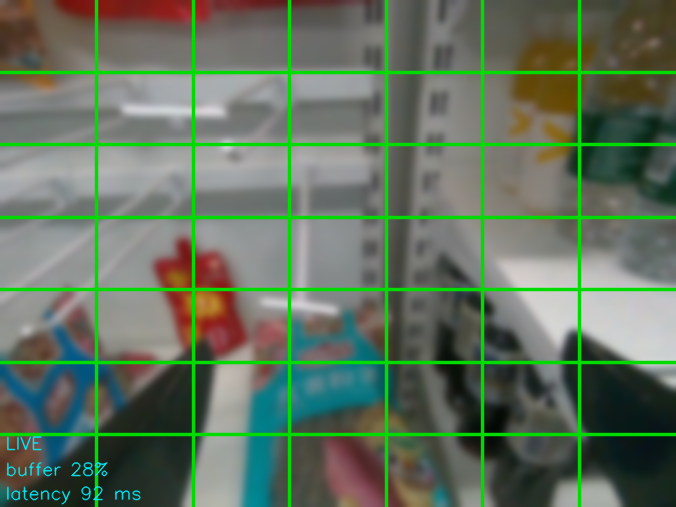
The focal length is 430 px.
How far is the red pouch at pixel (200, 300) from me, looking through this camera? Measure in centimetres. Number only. 57
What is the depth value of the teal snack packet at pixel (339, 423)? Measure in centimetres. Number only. 44
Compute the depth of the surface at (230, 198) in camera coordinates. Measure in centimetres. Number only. 52
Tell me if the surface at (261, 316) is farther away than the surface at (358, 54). yes
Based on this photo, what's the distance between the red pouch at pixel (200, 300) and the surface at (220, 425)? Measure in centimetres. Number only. 17
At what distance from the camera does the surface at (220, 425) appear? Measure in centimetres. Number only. 50
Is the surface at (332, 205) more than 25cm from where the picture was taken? yes
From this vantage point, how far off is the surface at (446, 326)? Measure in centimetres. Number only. 60
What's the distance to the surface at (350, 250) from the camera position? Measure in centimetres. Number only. 59
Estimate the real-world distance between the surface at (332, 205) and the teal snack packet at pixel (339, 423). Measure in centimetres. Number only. 26
